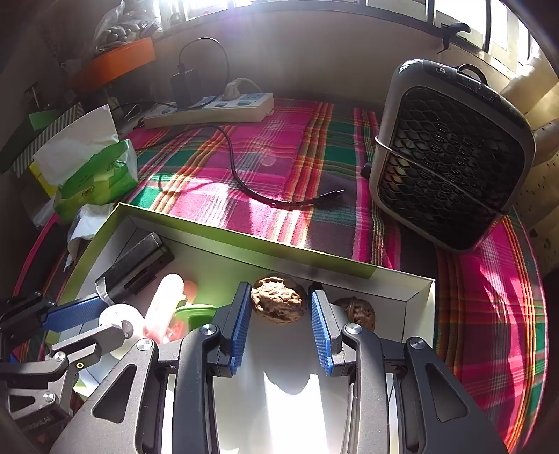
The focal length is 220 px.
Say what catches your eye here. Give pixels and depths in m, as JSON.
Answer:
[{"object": "walnut", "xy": [278, 300], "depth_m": 0.102}, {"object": "fan heater", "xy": [451, 154], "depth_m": 0.094}]

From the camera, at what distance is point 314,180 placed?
200 mm

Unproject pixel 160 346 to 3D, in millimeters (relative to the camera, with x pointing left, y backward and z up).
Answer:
(47, -69, -46)

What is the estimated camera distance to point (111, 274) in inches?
4.67

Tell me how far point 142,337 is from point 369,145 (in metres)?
0.305

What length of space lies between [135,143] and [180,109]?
0.339 ft

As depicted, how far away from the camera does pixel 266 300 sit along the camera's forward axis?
0.105 meters

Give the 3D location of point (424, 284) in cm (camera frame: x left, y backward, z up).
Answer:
(-8.4, -10.0, -2.9)

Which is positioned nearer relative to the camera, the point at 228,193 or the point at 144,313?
the point at 144,313

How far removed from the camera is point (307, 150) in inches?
9.26

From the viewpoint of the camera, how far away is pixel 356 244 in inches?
6.07

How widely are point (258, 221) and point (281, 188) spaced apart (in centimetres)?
4.5

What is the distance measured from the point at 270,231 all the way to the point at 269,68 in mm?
397

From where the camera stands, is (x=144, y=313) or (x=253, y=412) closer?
(x=253, y=412)

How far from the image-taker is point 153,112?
331 millimetres

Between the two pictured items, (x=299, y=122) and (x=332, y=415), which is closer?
(x=332, y=415)

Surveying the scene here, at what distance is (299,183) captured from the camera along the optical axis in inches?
7.82

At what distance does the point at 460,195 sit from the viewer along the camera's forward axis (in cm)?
10.4
